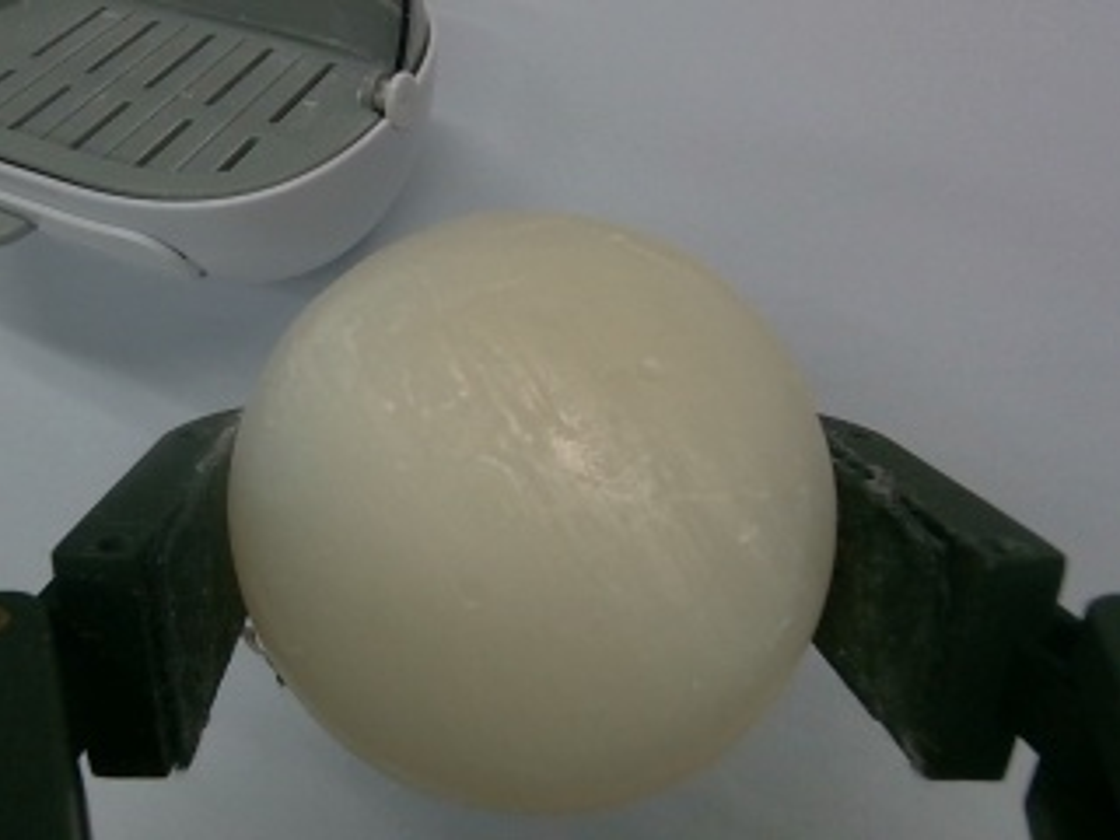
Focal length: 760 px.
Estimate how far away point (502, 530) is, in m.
0.062
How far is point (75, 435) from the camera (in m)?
0.179
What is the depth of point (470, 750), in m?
0.063
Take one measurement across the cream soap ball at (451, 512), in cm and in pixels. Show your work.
Physical size ≈ 5.6 cm
Edge pixels: (232, 512), (834, 512)
Apparent size = 834 - 232 = 602 px
